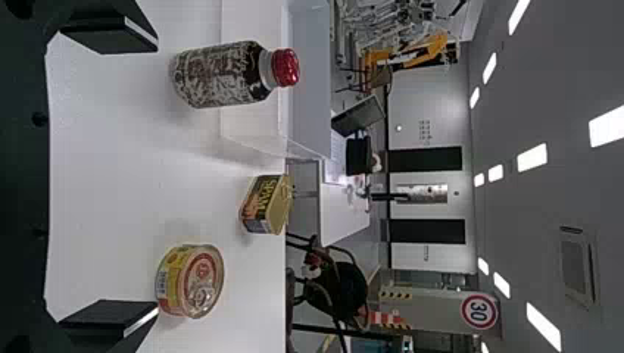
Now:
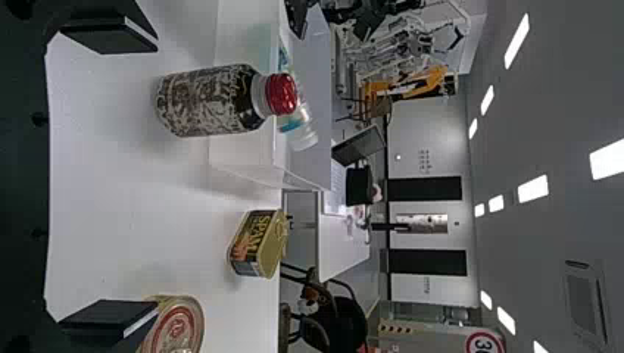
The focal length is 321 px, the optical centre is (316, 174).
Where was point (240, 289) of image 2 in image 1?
[251, 244]
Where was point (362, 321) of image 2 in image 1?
[363, 284]
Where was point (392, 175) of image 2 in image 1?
[392, 146]
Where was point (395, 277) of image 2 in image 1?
[395, 246]
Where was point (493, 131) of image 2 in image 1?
[495, 101]
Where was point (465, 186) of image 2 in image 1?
[466, 156]
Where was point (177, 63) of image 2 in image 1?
[189, 41]
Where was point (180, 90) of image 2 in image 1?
[195, 65]
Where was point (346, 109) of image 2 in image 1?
[346, 80]
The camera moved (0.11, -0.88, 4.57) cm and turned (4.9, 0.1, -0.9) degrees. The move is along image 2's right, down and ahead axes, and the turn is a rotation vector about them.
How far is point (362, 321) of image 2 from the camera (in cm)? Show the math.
Match in image 1: (363, 284)
Lens distortion: small
Corrected for the turn = (363, 284) rotated by (-4.9, -0.1, 0.9) degrees = (362, 316)
Parallax in y = 316 - 321 = -5 px, too small to triangulate
Estimated depth ≈ 161.8 cm
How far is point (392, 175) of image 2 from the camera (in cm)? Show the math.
Match in image 1: (392, 146)
Lens distortion: small
Corrected for the turn = (392, 146) rotated by (-4.9, -0.1, 0.9) degrees = (391, 175)
Parallax in x = 391 - 392 = -1 px, too small to triangulate
Estimated depth ≈ 876.7 cm
